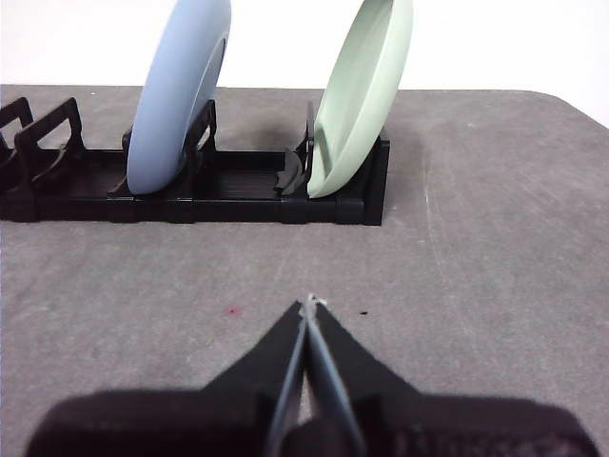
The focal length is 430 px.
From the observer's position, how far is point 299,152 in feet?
1.491

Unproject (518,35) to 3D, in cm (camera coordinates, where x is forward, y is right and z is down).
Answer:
(68.1, 32.5, -30.3)

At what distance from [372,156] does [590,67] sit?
22.44 inches

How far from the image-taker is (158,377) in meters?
0.247

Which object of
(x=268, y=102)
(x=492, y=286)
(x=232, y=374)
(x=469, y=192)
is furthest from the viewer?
(x=268, y=102)

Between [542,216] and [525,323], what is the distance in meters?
0.151

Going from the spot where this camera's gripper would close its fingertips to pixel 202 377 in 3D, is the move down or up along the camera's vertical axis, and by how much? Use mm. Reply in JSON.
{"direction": "down", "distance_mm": 61}

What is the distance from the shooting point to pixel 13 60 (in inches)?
27.45

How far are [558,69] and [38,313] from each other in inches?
31.08

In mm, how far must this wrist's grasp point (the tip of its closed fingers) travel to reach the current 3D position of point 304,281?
185

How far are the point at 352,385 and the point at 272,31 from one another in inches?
27.04

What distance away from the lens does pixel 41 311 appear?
0.940 feet

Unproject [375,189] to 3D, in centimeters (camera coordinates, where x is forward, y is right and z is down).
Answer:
(36.8, 5.4, -3.2)

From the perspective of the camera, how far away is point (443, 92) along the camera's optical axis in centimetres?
71.3

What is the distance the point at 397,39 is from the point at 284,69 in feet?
1.476

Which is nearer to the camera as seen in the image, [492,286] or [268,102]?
[492,286]

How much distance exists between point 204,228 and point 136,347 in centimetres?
13.2

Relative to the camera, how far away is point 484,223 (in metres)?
0.387

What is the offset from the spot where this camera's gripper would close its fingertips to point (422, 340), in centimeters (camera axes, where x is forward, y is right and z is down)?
(13.9, 7.0, 4.6)

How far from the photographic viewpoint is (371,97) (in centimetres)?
30.1

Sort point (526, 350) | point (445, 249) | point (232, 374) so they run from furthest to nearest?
point (445, 249), point (526, 350), point (232, 374)

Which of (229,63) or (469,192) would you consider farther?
(229,63)

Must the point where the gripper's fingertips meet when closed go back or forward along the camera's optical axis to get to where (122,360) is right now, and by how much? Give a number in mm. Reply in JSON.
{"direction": "forward", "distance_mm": 122}

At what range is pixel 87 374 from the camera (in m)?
0.247

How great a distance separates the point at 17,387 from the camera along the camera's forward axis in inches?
9.41

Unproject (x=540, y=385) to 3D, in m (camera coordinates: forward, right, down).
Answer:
(0.247, 0.131, 0.090)

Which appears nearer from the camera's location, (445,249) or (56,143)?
(445,249)
